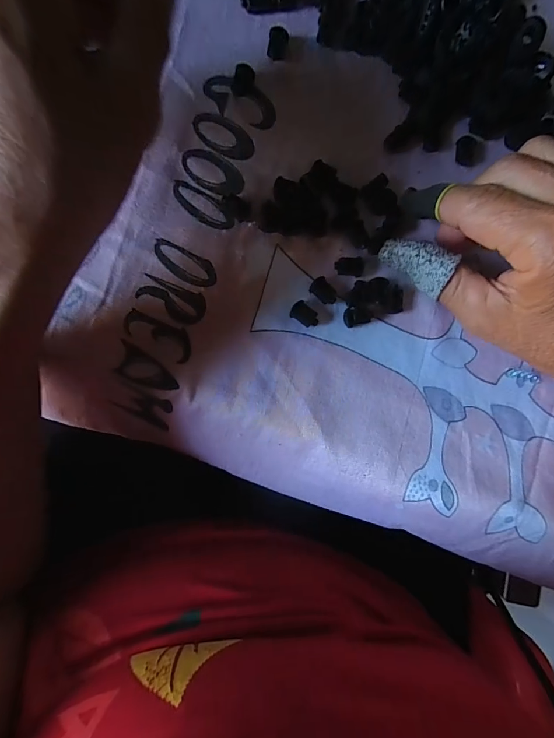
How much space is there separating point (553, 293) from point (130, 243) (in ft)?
0.65

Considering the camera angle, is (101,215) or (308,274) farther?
(308,274)

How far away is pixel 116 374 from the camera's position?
19.3 cm

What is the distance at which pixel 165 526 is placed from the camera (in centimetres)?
28.2

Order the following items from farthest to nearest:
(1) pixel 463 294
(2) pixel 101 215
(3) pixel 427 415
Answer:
(3) pixel 427 415
(1) pixel 463 294
(2) pixel 101 215

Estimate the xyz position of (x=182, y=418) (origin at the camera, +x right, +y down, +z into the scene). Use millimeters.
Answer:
(-51, 27, 204)

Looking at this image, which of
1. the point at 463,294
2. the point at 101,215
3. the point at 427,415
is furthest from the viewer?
the point at 427,415

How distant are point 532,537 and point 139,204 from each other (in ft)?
0.95

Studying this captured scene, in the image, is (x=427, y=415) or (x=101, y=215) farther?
(x=427, y=415)

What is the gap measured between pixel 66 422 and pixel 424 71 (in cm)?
28.9

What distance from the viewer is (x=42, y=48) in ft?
0.36

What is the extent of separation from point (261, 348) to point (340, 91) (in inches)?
6.06

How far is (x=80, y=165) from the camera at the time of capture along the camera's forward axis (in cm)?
12.2

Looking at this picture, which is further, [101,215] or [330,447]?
[330,447]

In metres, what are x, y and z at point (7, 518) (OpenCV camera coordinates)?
(-0.131, 0.073, 0.185)

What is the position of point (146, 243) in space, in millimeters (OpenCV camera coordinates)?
(-68, -65, 198)

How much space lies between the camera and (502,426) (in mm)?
223

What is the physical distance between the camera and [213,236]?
203 mm

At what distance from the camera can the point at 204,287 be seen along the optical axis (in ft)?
0.66

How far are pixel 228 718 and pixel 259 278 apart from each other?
0.611ft

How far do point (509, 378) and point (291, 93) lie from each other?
0.675 ft

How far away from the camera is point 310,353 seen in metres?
0.21

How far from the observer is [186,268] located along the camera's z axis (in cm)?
20.0
